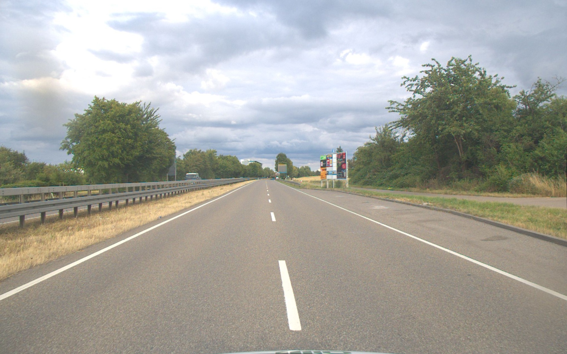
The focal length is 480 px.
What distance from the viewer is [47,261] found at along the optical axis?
27.2 ft

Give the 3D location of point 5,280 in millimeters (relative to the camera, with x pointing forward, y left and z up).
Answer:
(6890, 4085, -1460)

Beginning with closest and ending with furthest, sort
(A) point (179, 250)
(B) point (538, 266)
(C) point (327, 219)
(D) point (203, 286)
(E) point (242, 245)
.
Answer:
(D) point (203, 286) → (B) point (538, 266) → (A) point (179, 250) → (E) point (242, 245) → (C) point (327, 219)

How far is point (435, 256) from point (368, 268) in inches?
69.3

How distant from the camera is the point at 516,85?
37.2 meters

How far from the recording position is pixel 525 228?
12.5 m

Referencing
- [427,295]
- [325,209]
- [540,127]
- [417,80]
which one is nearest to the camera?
[427,295]

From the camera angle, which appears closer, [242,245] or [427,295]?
[427,295]

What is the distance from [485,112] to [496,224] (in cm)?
2234

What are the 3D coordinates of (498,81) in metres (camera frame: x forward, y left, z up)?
(37.46, -16.56, 6.93)

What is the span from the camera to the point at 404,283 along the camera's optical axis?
6.87 m

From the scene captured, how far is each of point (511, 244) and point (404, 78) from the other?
28430 mm

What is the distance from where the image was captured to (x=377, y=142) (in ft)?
210

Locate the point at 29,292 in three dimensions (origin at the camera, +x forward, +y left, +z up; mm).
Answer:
(6156, 3337, -1459)

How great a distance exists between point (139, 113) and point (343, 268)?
186 feet

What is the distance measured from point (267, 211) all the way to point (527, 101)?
68.8 ft

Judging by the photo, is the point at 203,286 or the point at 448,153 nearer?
the point at 203,286

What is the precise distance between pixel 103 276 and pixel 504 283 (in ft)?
19.3

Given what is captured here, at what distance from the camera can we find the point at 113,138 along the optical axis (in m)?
55.9

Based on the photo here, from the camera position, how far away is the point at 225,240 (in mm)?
11335

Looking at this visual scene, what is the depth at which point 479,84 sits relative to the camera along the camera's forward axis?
35146 millimetres

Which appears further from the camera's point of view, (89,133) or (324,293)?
(89,133)

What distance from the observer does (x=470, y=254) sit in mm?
9356
